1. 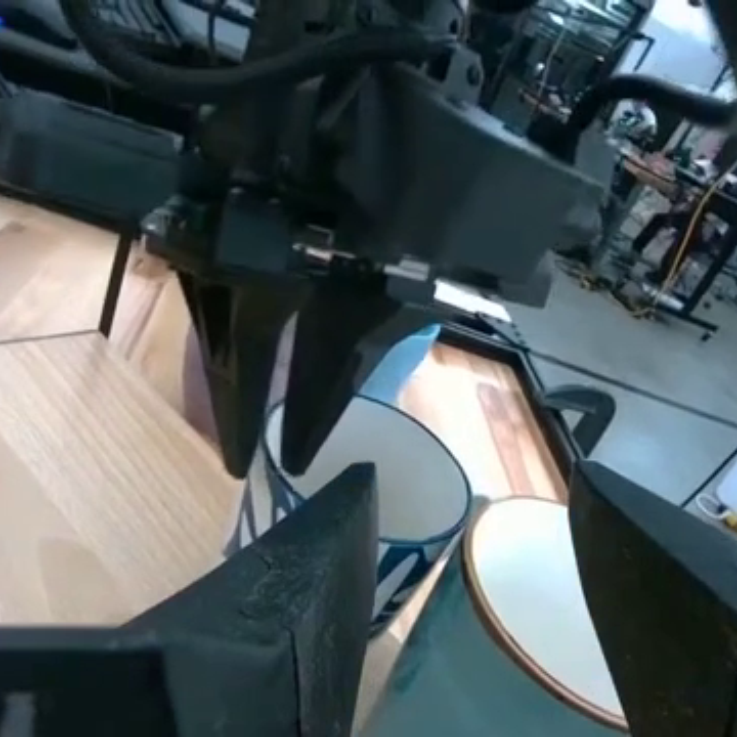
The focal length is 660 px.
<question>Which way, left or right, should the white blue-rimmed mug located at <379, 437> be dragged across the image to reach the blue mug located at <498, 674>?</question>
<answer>Right</answer>
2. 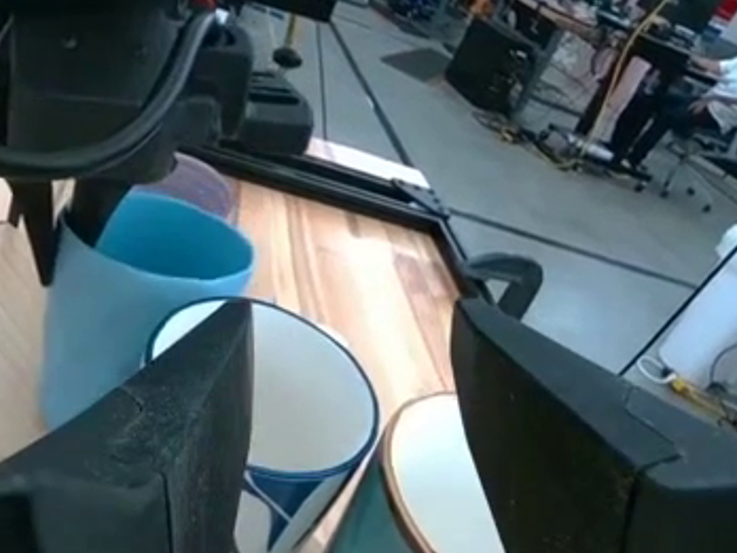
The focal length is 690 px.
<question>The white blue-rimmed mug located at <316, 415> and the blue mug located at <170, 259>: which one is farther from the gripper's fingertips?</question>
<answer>The blue mug</answer>
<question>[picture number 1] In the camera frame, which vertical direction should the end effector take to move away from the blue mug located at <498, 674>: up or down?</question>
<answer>Up</answer>
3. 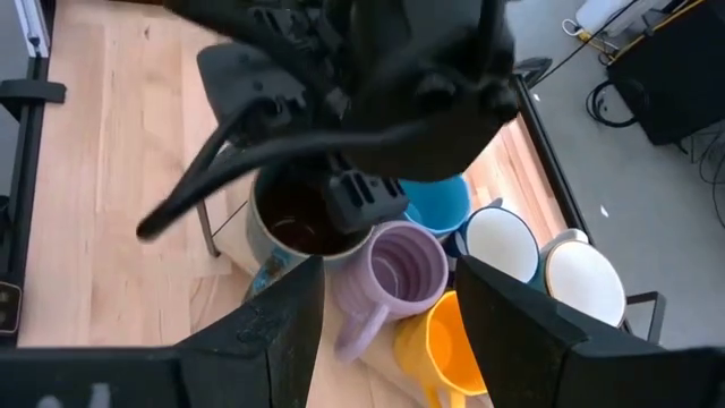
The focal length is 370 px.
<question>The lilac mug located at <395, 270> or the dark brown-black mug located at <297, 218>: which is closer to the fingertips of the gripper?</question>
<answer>The dark brown-black mug</answer>
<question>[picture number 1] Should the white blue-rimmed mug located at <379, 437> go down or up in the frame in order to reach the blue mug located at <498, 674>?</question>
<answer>Down</answer>
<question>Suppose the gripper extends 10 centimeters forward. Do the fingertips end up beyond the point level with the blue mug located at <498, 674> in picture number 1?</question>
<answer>Yes</answer>
